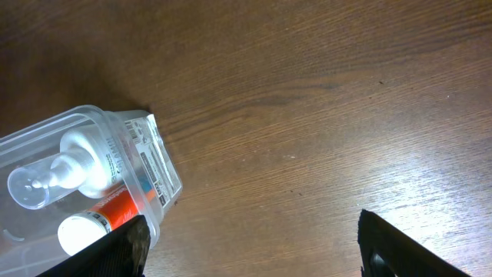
Q: Shift the hand to face the container at x=31, y=250: how much over and up or down (cm)? Use signs: + is left and down.
A: (31, 23)
Q: Tell me how far into the scene the container at x=31, y=250 sits, measured from the camera. Use cm.
A: 36
Q: distance gripper fingertips→the white squeeze tube (cm)?
A: 16
